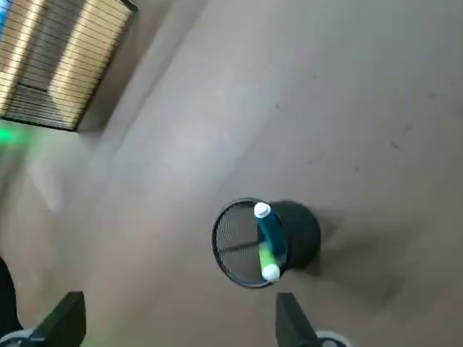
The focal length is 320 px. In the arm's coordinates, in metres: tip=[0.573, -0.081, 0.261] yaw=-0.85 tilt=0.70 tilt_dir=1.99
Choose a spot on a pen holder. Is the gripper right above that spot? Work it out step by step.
Pen holder: at (299, 235)
Where the gripper would land: (340, 242)
Offset right in the picture ≈ -0.026 m
Offset up in the picture ≈ 0.012 m
Picture right, in the arm's axes = (cos(yaw), sin(yaw)) = (cos(-0.85), sin(-0.85)) = (0.660, -0.751)
Picture up, in the arm's axes = (-sin(yaw), cos(yaw)) = (0.751, 0.660)
Move = offset right · picture right + offset up · picture up = -0.026 · (0.660, -0.751) + 0.012 · (0.751, 0.660) = (-0.008, 0.027) m
Target = tip + move = (0.573, -0.081) + (-0.008, 0.027) = (0.565, -0.054) m
Length of the move = √((-0.008)² + 0.027²) = 0.028 m
Lined up (within 0.02 m)? 0.028 ≥ 0.02, so no
